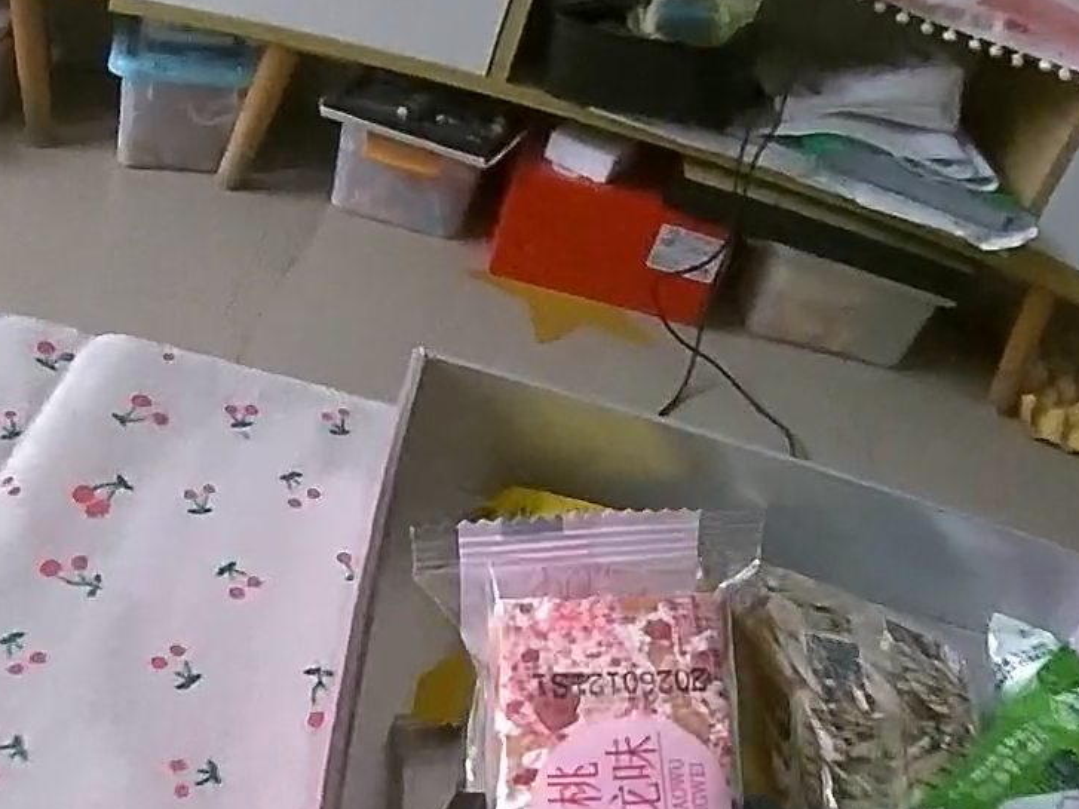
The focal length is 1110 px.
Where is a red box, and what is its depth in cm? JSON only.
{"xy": [612, 244], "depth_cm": 104.6}
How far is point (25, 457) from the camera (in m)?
0.281
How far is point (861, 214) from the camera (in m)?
1.027
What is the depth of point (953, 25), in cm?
88.6
